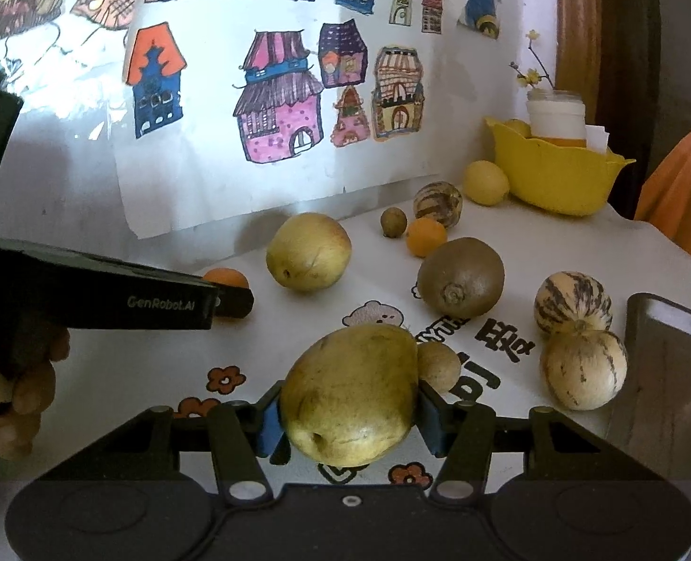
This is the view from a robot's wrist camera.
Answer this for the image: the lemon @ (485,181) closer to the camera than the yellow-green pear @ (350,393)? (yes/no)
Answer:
no
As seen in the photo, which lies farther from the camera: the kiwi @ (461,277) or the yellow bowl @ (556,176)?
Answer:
The yellow bowl is further away.
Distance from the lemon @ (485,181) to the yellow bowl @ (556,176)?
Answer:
Roughly 90 millimeters in a straight line.
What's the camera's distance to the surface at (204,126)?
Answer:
228 millimeters, roughly.
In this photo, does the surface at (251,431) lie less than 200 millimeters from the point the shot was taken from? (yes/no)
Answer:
yes
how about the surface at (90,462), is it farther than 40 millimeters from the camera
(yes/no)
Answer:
yes
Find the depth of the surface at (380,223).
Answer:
Depth: 353 millimeters.
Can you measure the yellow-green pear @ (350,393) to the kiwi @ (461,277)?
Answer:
I'd say 122 millimeters.
